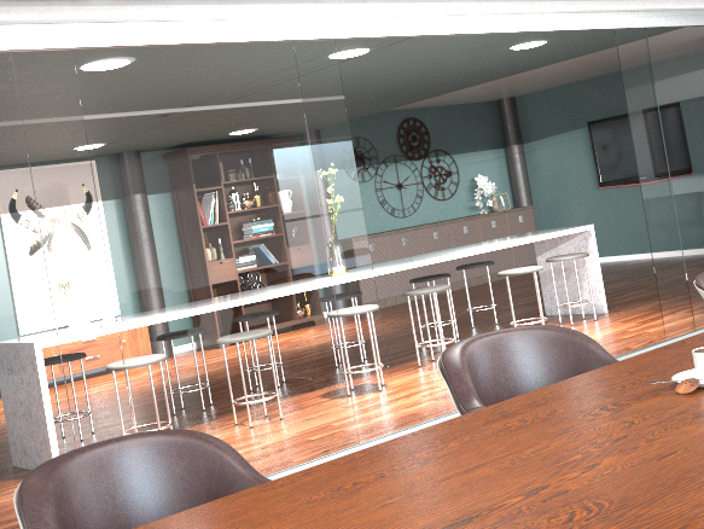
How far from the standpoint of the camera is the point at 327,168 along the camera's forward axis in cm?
471

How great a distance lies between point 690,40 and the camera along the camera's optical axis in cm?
645

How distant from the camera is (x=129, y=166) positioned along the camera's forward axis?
411 cm

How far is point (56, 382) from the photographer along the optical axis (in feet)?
12.7

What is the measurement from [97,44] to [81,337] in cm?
111

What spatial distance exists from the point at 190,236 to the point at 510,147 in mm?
9874

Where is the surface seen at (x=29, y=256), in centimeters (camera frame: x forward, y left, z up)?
(385, 116, 3)

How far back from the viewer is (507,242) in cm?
780

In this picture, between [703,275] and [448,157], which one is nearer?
[703,275]

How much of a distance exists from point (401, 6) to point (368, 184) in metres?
7.50

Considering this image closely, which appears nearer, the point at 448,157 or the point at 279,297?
the point at 279,297

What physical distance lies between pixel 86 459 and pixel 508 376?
1033 mm

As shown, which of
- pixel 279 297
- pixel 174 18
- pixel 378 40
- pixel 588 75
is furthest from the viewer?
pixel 588 75

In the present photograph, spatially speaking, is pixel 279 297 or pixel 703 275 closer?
pixel 703 275

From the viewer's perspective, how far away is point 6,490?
3752 millimetres

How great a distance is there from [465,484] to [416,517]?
5.3 inches

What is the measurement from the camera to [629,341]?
22.5 feet

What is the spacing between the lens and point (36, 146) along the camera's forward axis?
3.89 meters

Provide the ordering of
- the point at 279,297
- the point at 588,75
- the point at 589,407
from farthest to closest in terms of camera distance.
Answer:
the point at 588,75
the point at 279,297
the point at 589,407

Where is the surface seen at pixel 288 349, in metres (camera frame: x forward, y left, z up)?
(4.51, 0.27, -0.36)

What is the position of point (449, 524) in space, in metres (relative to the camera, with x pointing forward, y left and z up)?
(1.30, -0.12, -0.31)

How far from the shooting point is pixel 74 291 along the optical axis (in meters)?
3.95

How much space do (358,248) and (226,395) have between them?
93 centimetres
